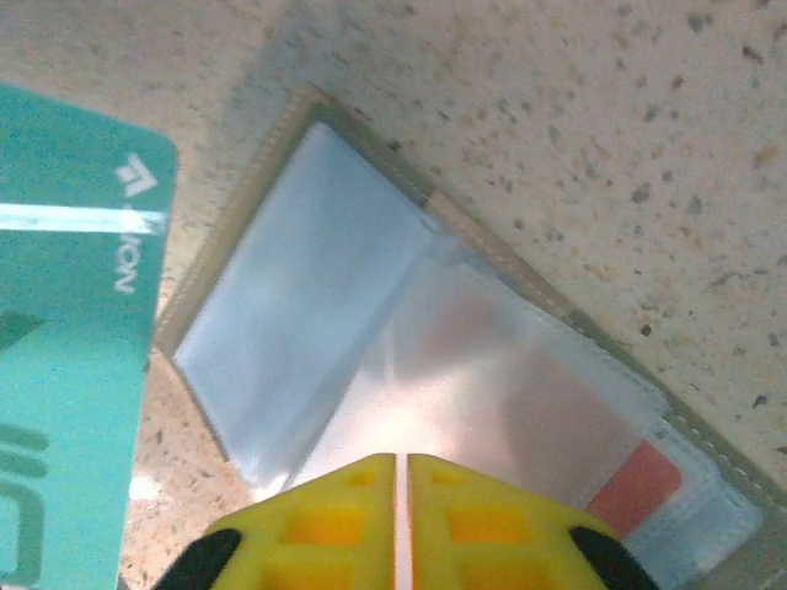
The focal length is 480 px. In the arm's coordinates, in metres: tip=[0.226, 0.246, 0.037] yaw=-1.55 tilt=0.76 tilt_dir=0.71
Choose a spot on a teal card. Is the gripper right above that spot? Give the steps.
Teal card: pixel (68, 370)
Going straight down, the gripper lands at: (449, 457)
Error right in the image: about -0.027 m
Error up in the image: about 0.022 m
Image right, in the arm's axes = (cos(yaw), sin(yaw)) = (cos(-1.55), sin(-1.55)) = (0.021, -1.000)
Image up, in the arm's axes = (-sin(yaw), cos(yaw)) = (1.000, 0.021)
Move = error right * image right + error up * image up = -0.027 * (0.021, -1.000) + 0.022 * (1.000, 0.021) = (0.021, 0.027) m
Target = tip + move = (0.226, 0.246) + (0.021, 0.027) = (0.247, 0.273) m
Distance to move = sqrt(0.021^2 + 0.027^2) = 0.034 m
Lined up (within 0.02 m)? 0.034 >= 0.02, so no
